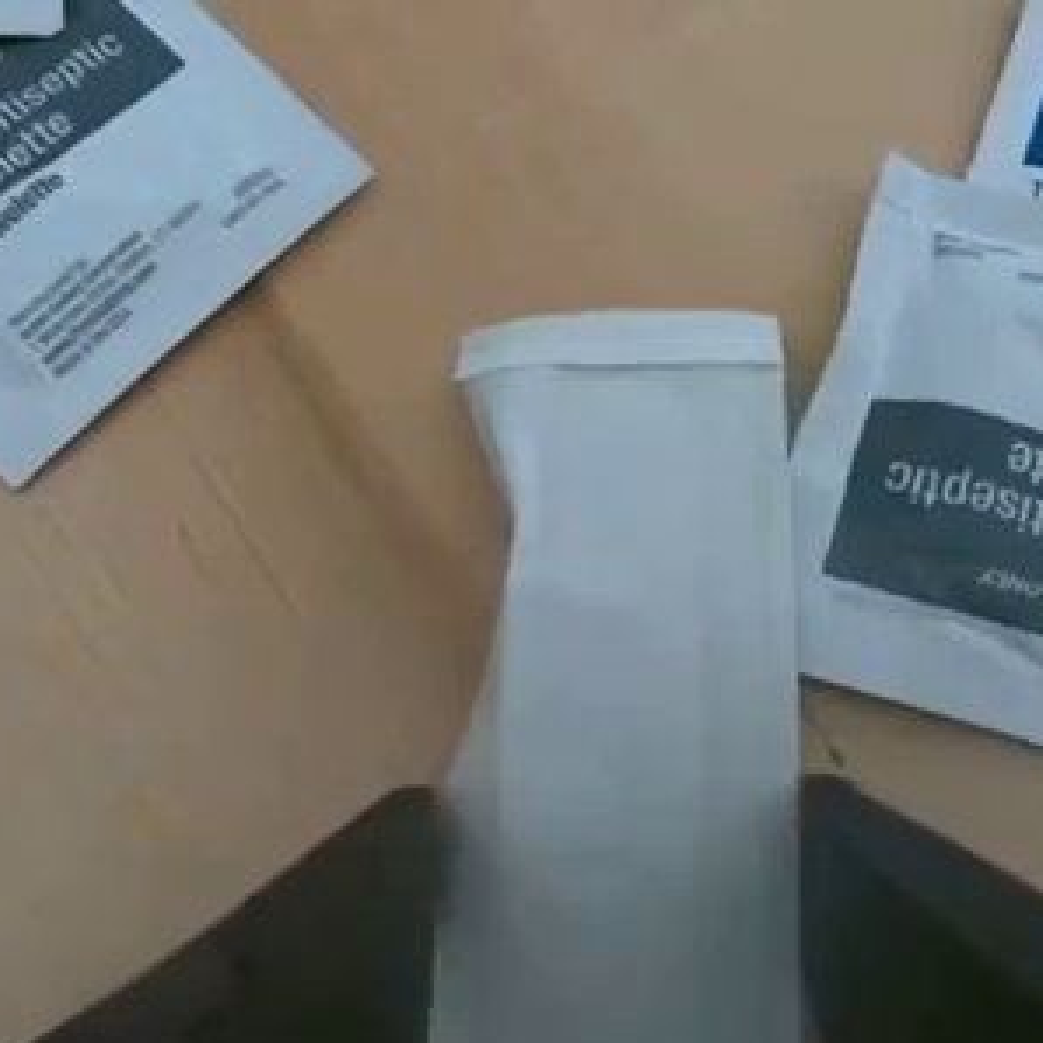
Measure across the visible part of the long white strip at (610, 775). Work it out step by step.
Real size ≈ 3.2 cm
Endpoints: (453, 775), (796, 775)
Size in pixels = 796 - 453 = 343 px
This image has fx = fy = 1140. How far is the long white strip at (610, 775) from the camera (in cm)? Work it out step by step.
Distance from the camera = focal length * real size / size in pixels = 1140 * 3.2 / 343 = 10.6 cm
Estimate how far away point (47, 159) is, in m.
0.126
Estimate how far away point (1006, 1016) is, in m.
0.068
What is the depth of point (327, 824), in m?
0.112
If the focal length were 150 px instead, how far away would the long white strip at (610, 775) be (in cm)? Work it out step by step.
Distance from the camera = focal length * real size / size in pixels = 150 * 3.2 / 343 = 1.4 cm
